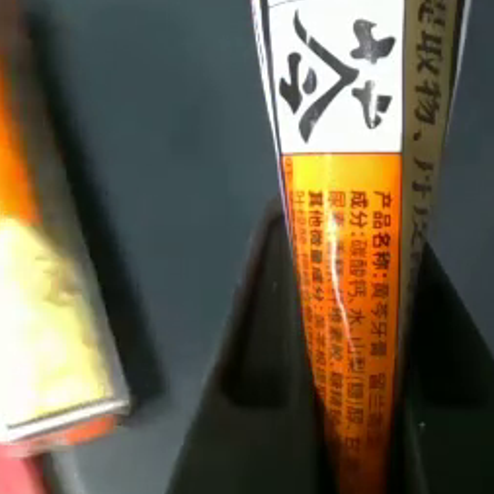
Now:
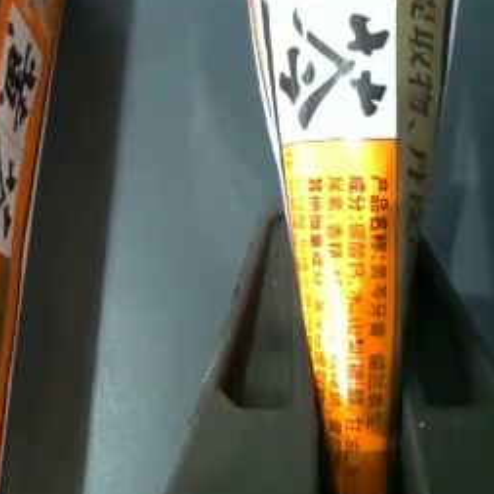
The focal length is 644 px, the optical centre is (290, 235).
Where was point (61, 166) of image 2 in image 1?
[54, 128]
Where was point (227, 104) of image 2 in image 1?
[141, 71]
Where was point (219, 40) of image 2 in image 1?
[122, 39]
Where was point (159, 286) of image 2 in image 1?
[138, 173]
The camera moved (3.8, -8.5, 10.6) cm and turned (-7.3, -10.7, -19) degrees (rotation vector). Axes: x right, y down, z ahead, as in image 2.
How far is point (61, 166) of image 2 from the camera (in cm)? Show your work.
Same point in image 1: (54, 128)
Lens distortion: small
Corrected for the turn = (54, 128) rotated by (7.3, 10.7, 19) degrees = (235, -3)
Parallax in x = 235 - 61 = 174 px
Pixels from centre = 235 - 290 = -55 px
Depth = (focal length · move right - pixels from centre · move ahead) / parallax = (644 · 3.8 - (-55) · 10.6) / 174 = (2447.2 - (-583)) / 174 = 3030.2 / 174 = 17.4 cm
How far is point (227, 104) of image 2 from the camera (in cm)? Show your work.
Same point in image 1: (141, 71)
Lens distortion: small
Corrected for the turn = (141, 71) rotated by (7.3, 10.7, 19) degrees = (334, -36)
Parallax in y = -36 - 104 = -140 px
Pixels from centre = -36 - 235 = -271 px
Depth = (focal length · move down - pixels from centre · move ahead) / parallax = (644 · (-8.5) - (-271) · 10.6) / (-140) = (-5474 - (-2872.6)) / (-140) = -2601.4 / (-140) = 18.6 cm
